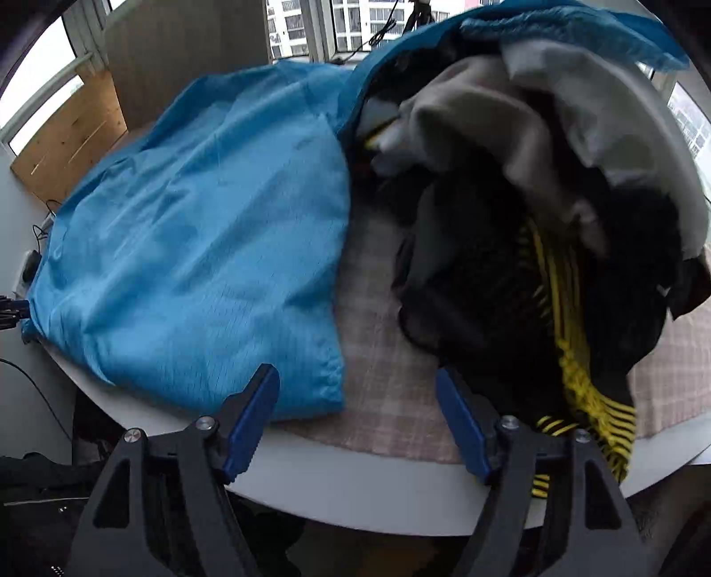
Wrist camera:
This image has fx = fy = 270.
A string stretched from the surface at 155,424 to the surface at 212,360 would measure 116 millimeters.
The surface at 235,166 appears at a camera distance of 271 millimeters.
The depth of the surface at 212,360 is 173 millimeters.
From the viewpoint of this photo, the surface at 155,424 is 188 millimeters away.
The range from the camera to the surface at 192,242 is 230 millimeters.
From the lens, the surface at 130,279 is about 221 millimeters away.
